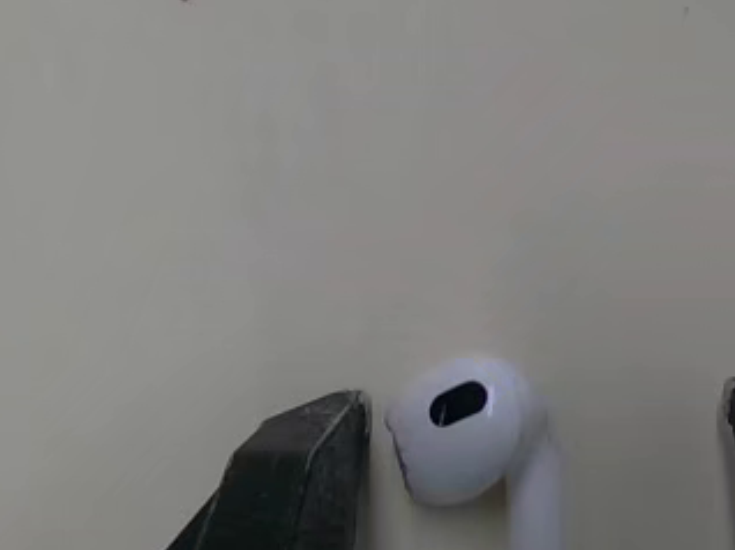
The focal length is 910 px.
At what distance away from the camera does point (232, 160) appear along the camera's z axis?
0.392ft

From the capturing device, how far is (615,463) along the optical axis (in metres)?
0.103

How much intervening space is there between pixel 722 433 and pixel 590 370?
0.018 metres

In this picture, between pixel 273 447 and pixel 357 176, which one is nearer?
pixel 273 447

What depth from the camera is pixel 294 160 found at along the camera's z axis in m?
0.118

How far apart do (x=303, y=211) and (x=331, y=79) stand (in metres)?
0.019

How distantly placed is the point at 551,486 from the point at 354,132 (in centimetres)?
5.1

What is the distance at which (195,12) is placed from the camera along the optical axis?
12.8cm

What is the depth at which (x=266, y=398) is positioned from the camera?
0.359ft

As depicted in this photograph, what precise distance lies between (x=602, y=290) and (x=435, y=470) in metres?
0.030

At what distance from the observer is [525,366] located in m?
0.107

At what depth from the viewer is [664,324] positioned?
0.106m

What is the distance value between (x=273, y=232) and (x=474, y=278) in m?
0.026

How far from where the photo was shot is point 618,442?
104mm

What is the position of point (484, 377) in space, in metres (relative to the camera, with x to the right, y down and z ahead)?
(0.014, 0.012, 0.103)

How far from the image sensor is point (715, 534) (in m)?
0.101

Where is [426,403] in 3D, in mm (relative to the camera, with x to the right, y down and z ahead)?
(7, 15, 103)

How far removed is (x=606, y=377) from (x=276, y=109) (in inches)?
2.17

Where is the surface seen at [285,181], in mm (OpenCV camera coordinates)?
(-10, -12, 118)
